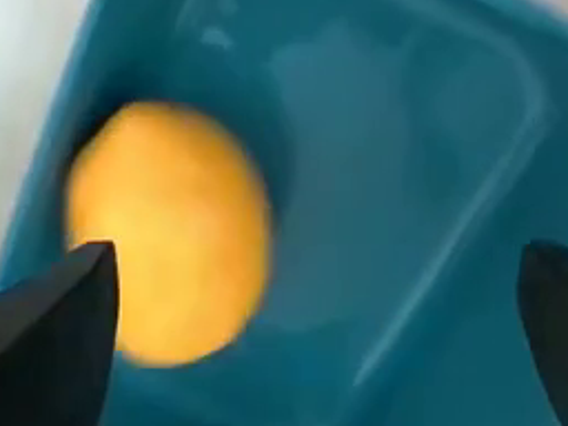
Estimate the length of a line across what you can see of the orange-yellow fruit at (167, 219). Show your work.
Real span ≈ 7.2 cm
Endpoints: (112, 114), (230, 340)
Span in the image = √((230 - 112)² + (340 - 114)²) = 255 px
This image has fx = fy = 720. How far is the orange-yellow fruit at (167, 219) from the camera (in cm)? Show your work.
Depth = focal length · real span / span in the image = 720 · 7.2 / 255 = 20.3 cm
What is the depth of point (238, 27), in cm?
21.9
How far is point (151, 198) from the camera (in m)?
0.186
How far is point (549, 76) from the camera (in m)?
0.201
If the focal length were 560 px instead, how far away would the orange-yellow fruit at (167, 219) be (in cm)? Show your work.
Depth = focal length · real span / span in the image = 560 · 7.2 / 255 = 15.8 cm
